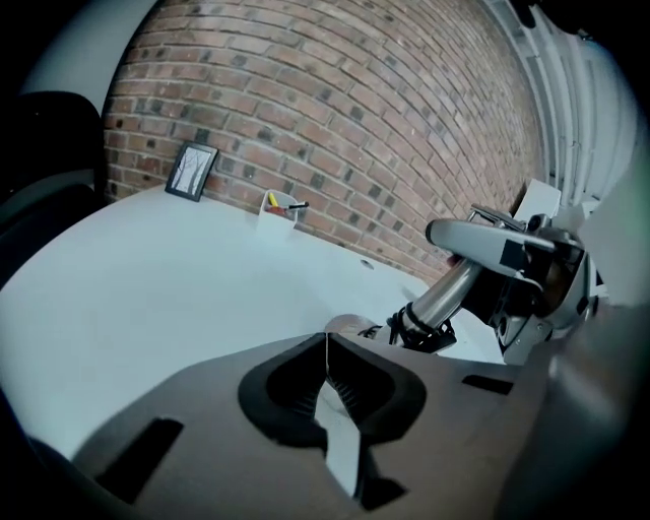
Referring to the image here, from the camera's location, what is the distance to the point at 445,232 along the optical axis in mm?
106

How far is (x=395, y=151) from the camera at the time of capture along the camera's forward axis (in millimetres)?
413

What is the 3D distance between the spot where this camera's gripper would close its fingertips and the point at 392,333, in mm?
74

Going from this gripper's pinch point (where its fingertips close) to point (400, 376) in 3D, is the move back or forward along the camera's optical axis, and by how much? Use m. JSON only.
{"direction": "back", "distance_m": 0.061}

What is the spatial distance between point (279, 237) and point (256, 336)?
25.3cm

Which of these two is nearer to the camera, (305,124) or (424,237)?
(305,124)

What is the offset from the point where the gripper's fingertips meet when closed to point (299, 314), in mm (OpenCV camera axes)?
(-50, 35, 126)

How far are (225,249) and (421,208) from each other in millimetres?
683

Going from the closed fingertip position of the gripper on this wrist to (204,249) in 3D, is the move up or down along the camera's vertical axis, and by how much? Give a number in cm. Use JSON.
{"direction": "up", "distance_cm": 7.1}

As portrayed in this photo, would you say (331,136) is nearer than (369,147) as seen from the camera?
Yes

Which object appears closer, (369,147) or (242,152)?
(242,152)

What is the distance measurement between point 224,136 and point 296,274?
1.359 ft

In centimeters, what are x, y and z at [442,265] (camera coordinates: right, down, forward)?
(72.4, 4.0, 81.7)

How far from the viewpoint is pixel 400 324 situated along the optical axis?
0.458 ft

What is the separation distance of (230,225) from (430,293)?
40.1 cm

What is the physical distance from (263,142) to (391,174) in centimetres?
40.6

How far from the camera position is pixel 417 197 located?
523 mm

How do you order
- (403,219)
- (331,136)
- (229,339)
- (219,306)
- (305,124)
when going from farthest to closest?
(403,219) > (331,136) > (305,124) > (219,306) > (229,339)

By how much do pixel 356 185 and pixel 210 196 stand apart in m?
0.453

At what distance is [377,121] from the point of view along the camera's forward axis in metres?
0.351

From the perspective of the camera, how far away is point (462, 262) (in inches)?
4.43

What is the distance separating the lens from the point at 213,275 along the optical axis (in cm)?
20.9

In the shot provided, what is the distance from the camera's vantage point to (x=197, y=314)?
15.3 cm

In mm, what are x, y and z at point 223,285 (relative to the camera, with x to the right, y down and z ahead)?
(-152, 40, 206)

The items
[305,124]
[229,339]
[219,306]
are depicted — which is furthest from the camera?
[305,124]

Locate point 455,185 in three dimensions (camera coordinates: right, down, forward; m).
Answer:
(0.575, -0.327, 0.520)

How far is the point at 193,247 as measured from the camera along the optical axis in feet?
0.741
